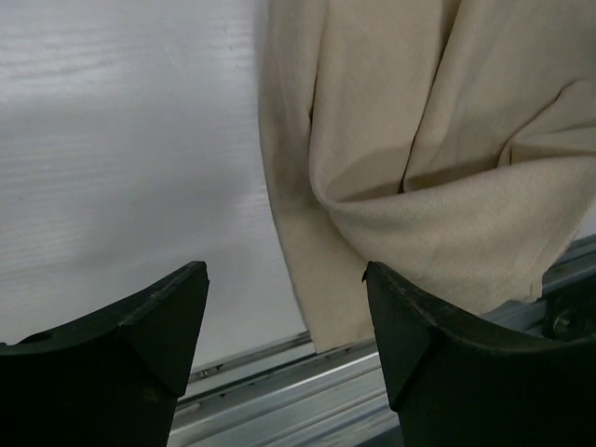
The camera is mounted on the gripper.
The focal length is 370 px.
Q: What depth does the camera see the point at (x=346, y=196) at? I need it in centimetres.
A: 24.2cm
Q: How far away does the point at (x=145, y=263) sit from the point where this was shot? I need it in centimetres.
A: 20.4cm
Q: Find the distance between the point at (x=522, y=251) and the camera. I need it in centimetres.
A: 22.5cm
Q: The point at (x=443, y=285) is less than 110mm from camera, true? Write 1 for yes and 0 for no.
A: 0
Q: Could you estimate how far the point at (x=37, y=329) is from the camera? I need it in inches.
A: 7.5in
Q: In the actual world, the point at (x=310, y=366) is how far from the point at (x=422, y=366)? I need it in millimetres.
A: 199mm
